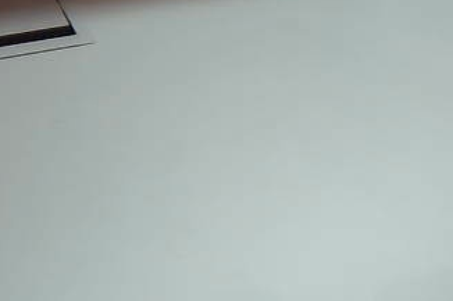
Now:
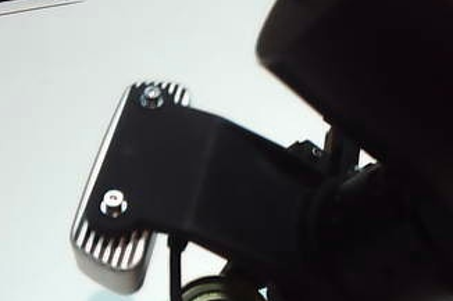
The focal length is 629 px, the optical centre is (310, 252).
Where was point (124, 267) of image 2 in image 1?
moved
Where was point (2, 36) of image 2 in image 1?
[15, 77]
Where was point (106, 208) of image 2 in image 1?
moved
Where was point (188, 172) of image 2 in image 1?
moved
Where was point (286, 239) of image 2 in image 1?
moved
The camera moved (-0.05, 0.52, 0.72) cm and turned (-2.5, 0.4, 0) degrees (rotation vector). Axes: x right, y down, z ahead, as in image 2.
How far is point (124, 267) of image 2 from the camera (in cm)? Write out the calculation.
Same point in image 1: it moved, so can't triangulate
Depth by eye: about 18.6 cm
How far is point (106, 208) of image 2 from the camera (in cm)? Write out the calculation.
Same point in image 1: it moved, so can't triangulate
Depth by eye: about 18.6 cm
